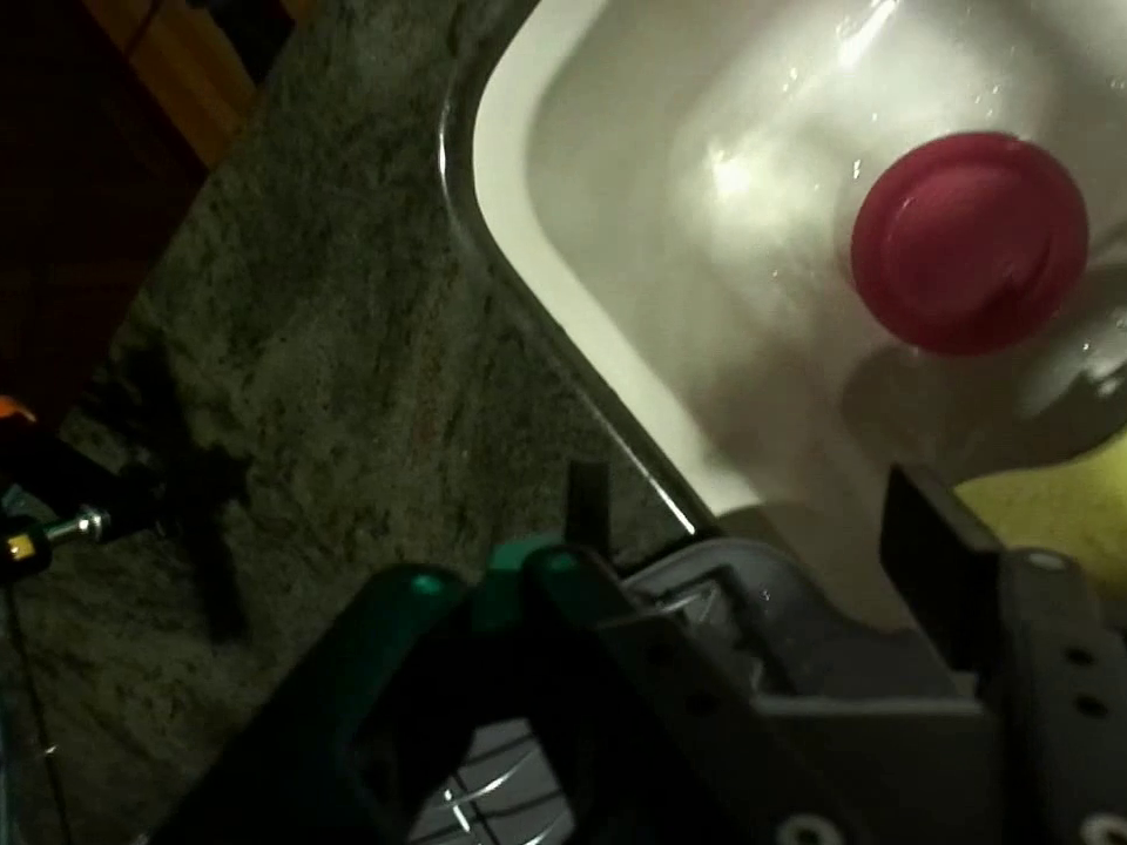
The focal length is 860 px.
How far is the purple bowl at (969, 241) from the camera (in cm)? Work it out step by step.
True size ≈ 12.5 cm
Edge pixels: (892, 165), (1047, 320)
Apparent size = √((1047 - 892)² + (320 - 165)²) = 219 px
Distance = focal length · true size / apparent size = 860 · 12.5 / 219 = 49.1 cm
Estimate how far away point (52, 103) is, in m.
1.346
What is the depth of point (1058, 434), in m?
0.514
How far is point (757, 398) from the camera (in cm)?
49.1
